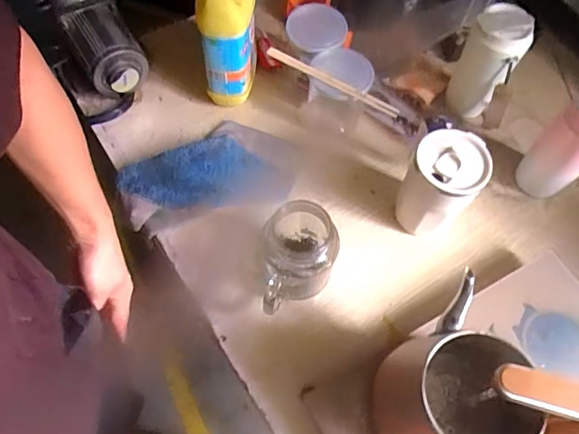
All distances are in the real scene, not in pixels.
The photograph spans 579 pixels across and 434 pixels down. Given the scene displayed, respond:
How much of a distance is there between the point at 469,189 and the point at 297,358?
281 mm

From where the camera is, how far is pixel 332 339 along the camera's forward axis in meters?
0.596

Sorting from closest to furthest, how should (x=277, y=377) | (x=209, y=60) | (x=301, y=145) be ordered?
(x=277, y=377), (x=209, y=60), (x=301, y=145)

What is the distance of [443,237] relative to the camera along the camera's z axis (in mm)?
665

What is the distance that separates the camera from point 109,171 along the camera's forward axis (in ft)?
2.244

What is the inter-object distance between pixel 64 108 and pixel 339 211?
37.5cm

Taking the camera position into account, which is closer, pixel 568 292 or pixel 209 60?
pixel 568 292

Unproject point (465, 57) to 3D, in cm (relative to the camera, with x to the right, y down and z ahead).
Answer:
(24.8, -22.5, 68.2)

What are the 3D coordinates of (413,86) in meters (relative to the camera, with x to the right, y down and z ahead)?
(0.192, -0.203, 0.749)

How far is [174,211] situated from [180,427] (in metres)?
0.767

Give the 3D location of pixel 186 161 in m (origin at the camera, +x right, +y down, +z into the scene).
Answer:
(-0.142, -0.076, 0.667)

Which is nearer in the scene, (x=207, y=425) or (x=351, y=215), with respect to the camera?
(x=351, y=215)

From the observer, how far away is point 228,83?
69.2cm

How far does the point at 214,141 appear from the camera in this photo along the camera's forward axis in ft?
2.246

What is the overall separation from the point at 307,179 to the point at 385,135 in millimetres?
144

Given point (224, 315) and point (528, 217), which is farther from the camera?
point (528, 217)

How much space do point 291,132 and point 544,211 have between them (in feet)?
1.267

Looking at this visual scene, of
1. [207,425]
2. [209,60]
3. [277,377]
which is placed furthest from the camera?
[207,425]

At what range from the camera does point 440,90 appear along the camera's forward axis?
2.541ft

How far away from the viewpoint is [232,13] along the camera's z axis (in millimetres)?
579

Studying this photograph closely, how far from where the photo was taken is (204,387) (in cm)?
123.4

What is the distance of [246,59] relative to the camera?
67.0 centimetres

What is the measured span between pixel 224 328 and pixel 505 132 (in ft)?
1.667
